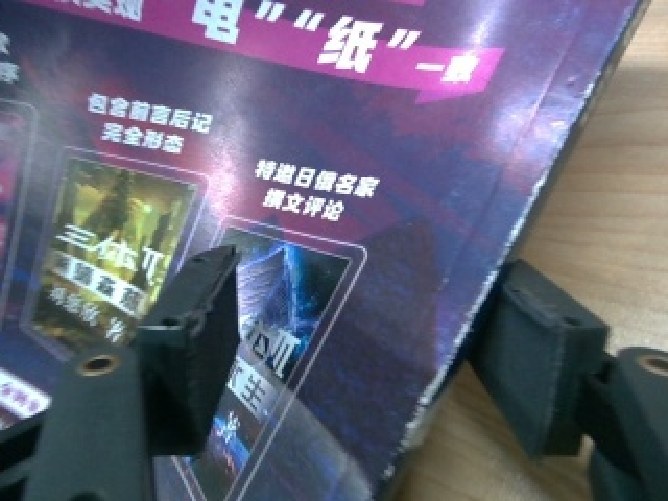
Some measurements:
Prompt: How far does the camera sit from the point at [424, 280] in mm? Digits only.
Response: 90

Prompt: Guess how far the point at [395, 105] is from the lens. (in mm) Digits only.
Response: 102

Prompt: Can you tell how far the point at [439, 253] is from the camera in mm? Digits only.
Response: 91

